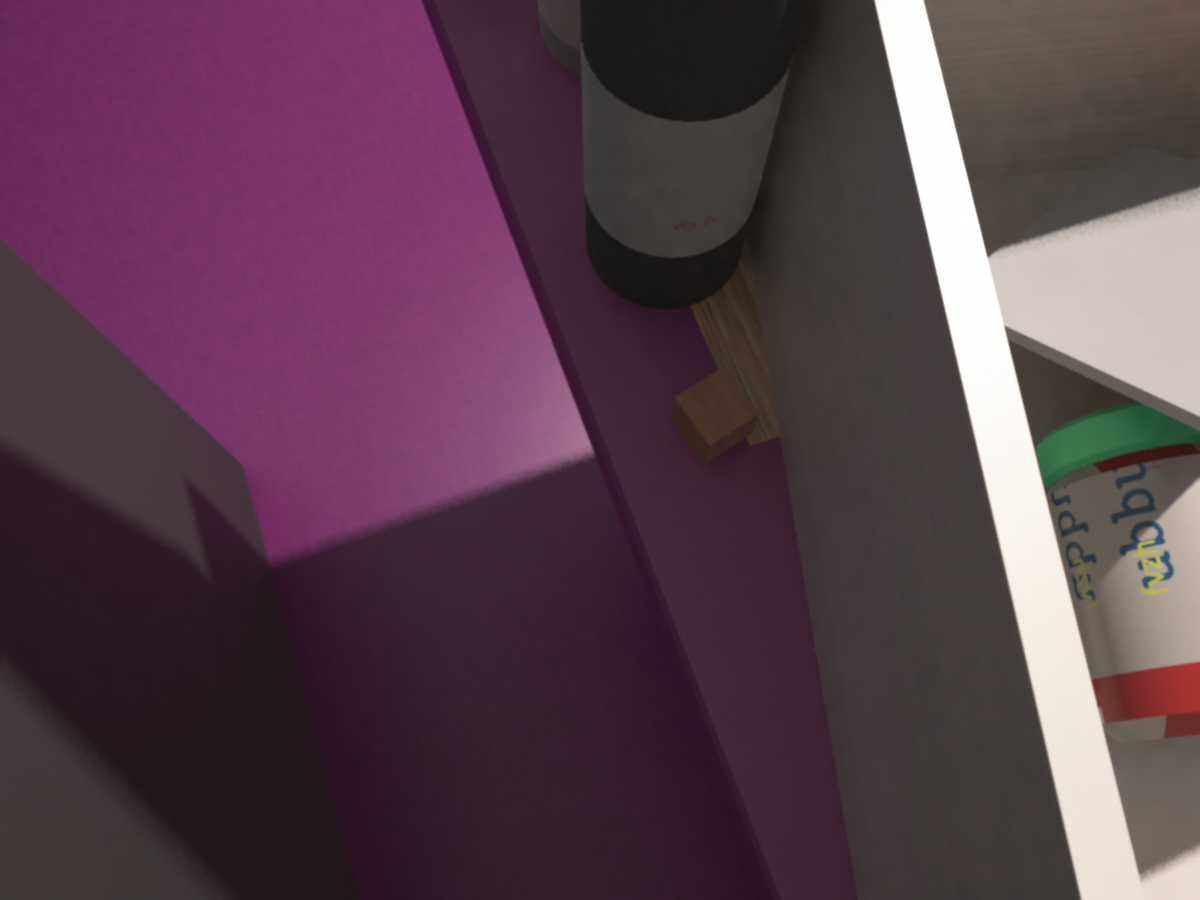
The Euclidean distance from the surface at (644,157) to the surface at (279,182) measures 1072 mm.
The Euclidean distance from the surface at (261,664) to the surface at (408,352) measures 400 mm.
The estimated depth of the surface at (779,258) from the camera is 351 mm.
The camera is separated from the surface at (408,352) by 1202 mm.
